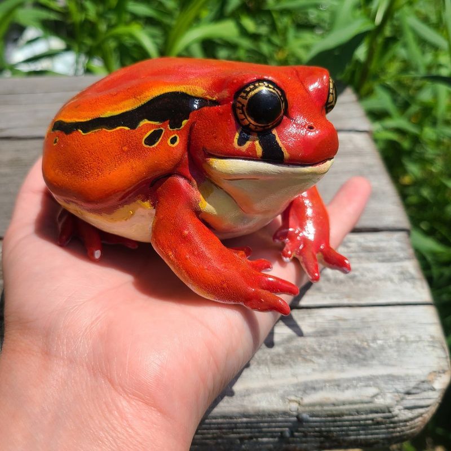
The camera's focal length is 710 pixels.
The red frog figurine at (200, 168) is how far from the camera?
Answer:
Depth: 9.7 in.
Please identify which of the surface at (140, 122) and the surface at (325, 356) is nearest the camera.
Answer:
The surface at (140, 122) is closest.
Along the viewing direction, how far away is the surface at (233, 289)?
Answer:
Roughly 9.6 in from the viewpoint.
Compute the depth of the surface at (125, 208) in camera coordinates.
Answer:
Looks like 10.1 in.
